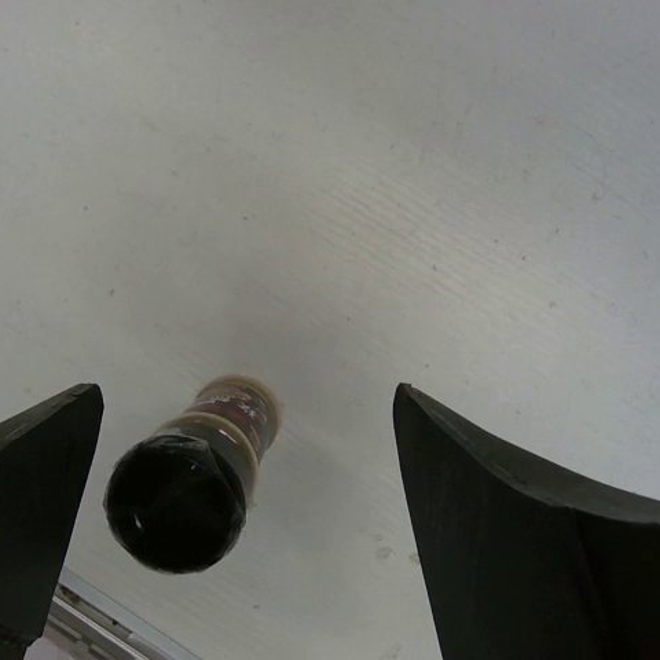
fingertip distance (the black cap at 190,486)	2.8 cm
